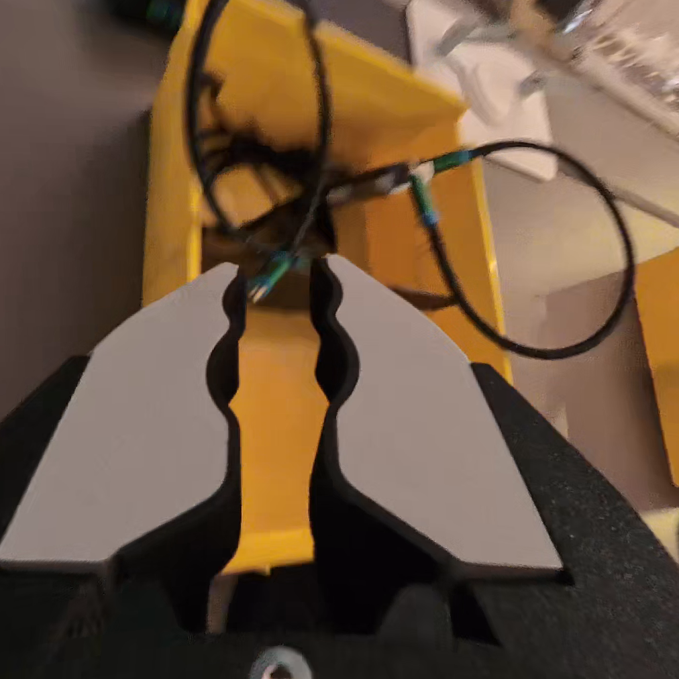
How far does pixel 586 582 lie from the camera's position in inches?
2.65

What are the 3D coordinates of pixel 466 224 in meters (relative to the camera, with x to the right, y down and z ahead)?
(0.084, -0.081, 0.375)

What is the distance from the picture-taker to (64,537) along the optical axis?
0.064 m

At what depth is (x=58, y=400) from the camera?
8.2cm

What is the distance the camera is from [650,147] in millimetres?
869

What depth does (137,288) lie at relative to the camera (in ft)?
1.016

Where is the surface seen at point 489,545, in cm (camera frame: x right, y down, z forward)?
(1.7, 2.4, 7.0)

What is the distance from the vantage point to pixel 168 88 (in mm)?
298

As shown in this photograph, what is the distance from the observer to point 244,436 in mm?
334

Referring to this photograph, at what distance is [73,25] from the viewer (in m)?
0.314

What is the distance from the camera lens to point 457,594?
6.6 cm

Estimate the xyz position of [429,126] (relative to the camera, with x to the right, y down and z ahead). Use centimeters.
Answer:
(6.4, -16.1, 40.0)

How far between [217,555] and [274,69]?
0.320 m

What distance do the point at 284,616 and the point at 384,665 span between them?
29.3 centimetres
